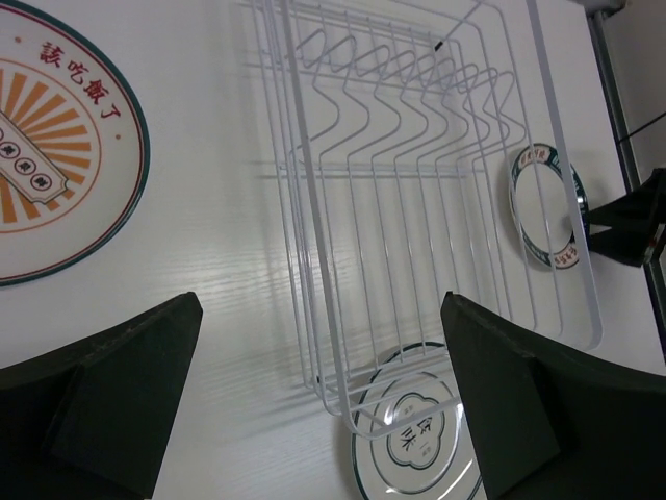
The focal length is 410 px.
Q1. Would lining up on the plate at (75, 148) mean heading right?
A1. nope

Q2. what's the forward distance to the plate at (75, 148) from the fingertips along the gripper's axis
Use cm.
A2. 16.9 centimeters

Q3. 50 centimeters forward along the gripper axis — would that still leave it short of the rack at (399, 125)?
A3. nope

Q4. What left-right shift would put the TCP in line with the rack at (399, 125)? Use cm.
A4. 7.9 centimeters to the right

